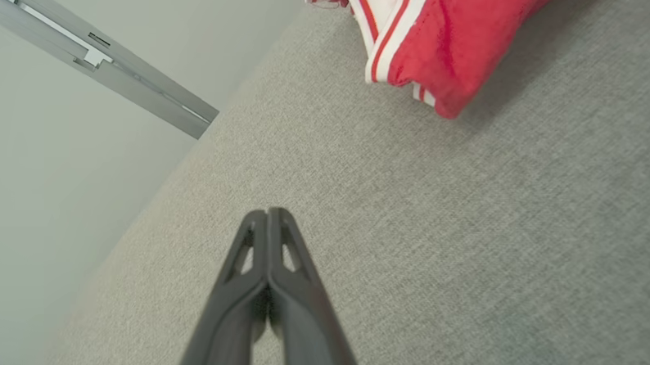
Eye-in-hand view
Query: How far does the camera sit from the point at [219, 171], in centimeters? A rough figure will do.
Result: 33 cm, roughly.
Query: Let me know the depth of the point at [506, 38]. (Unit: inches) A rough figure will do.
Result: I'd estimate 7 in.
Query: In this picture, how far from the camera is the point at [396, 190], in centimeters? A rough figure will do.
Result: 20 cm, roughly.
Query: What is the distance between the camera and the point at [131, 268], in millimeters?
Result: 375 mm from the camera.
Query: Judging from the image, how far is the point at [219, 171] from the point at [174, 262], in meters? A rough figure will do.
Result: Around 0.08 m, point to point.
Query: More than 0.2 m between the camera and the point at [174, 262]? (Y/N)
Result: Y
